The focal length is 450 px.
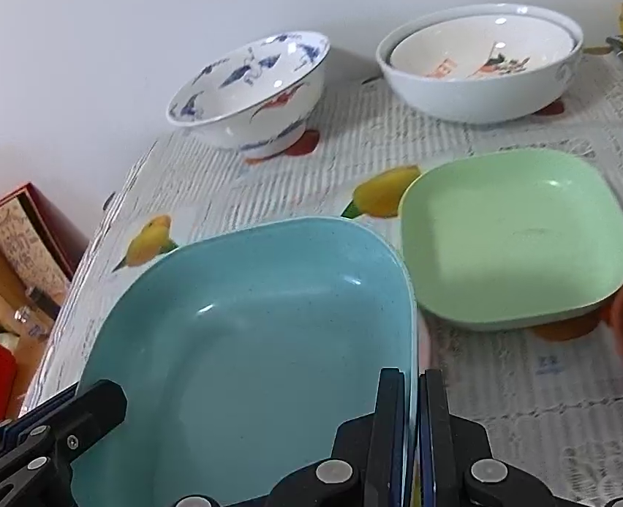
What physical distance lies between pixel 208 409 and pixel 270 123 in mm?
291

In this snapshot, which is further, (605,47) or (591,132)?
(605,47)

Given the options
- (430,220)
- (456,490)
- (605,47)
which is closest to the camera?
(456,490)

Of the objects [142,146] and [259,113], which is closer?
[259,113]

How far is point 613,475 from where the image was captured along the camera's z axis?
163 mm

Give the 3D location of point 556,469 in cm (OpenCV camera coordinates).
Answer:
(11.6, 10.8, 17.9)

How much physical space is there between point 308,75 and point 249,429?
0.318 metres

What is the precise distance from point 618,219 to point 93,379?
0.296 metres

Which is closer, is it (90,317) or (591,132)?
(591,132)

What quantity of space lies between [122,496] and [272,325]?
0.095m

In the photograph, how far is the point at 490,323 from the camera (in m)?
0.227

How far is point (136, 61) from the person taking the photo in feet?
1.782

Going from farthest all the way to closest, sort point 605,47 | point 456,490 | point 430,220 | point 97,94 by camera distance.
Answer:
1. point 97,94
2. point 605,47
3. point 430,220
4. point 456,490

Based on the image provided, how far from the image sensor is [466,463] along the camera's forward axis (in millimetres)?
75

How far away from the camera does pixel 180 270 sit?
0.190m

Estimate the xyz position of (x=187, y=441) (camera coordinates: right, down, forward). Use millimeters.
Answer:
(-51, 72, 162)

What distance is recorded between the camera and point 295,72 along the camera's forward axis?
489 mm

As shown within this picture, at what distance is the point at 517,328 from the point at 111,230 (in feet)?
1.418

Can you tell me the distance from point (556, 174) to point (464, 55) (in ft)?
0.706

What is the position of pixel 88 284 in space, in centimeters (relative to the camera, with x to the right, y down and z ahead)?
(-23.8, 3.0, 43.3)

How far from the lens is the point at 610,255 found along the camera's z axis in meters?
0.236

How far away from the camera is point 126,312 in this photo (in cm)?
18.6

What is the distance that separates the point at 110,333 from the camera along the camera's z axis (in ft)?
0.593
